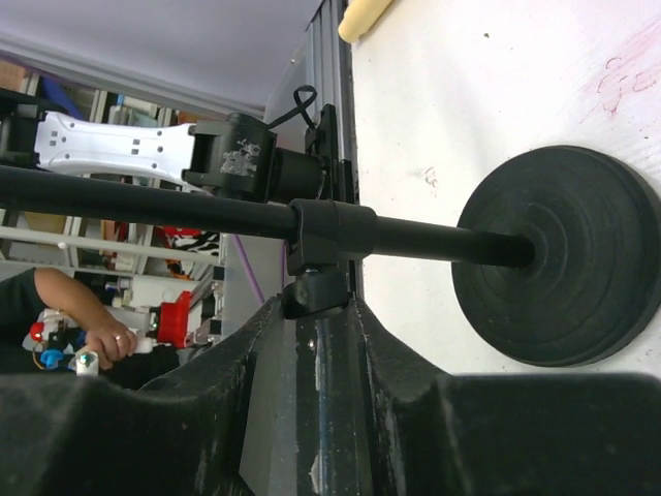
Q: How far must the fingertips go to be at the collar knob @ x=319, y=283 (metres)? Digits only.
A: 0.011
